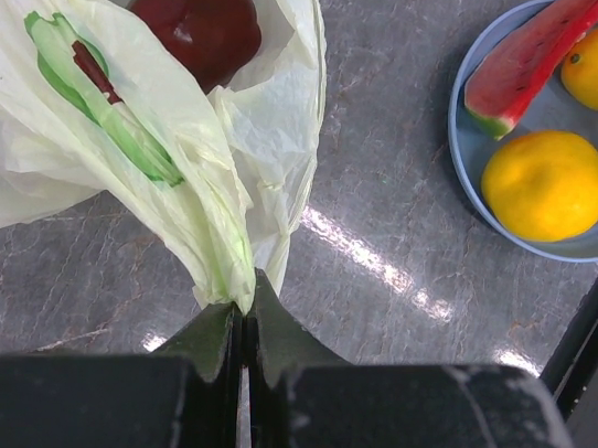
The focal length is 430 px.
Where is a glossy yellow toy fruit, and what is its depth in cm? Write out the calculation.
Pixel: (540, 180)
Edge pixels: (539, 132), (539, 241)
Span in pixels = 241 - 132 = 109 px
Actual span ≈ 7.1 cm
Distance = focal length · actual span / span in pixels = 430 · 7.1 / 109 = 28.0 cm
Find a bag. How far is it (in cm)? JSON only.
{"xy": [192, 140], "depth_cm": 12.7}
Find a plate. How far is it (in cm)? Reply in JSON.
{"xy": [555, 110], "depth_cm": 34.0}
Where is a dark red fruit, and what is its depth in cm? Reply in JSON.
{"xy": [202, 14], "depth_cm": 24.2}
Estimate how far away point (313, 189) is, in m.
0.317
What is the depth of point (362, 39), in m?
0.328
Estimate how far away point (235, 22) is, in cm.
24.8
